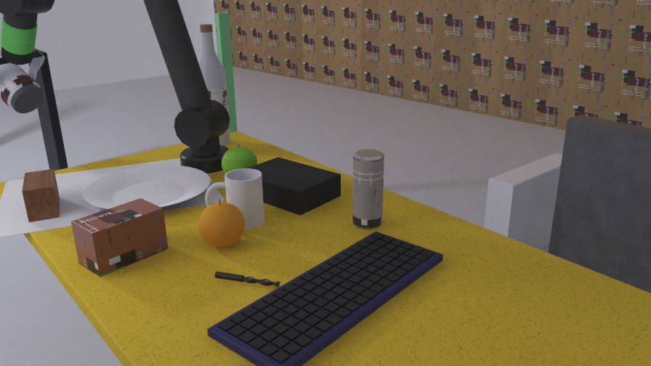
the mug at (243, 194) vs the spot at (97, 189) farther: The spot at (97, 189)
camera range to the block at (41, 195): 104.1 cm
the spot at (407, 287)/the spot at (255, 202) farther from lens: The spot at (255, 202)
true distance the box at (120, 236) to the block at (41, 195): 27.3 cm
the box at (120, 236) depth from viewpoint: 87.1 cm
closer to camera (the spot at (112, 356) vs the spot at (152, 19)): The spot at (152, 19)
